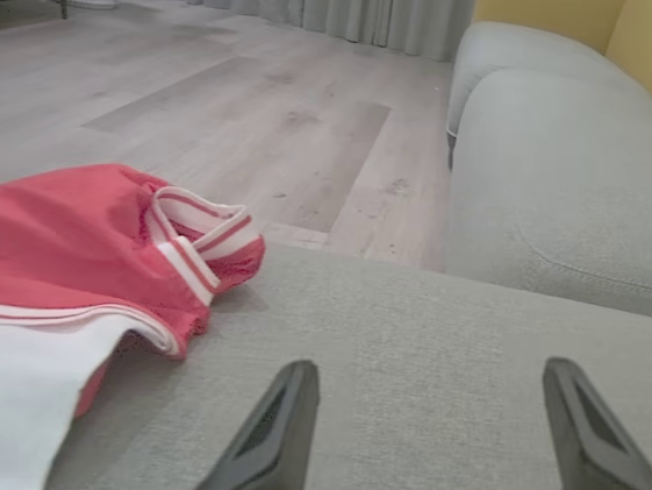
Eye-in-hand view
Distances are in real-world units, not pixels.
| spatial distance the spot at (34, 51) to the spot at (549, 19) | 2.05 m |
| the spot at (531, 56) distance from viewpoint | 1.69 m |
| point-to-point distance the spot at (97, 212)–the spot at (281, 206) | 1.08 m |
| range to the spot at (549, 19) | 2.55 m |
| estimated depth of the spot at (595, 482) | 0.07 m |
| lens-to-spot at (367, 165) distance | 1.72 m |
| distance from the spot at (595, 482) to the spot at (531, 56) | 1.82 m |
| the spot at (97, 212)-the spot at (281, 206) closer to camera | the spot at (97, 212) |
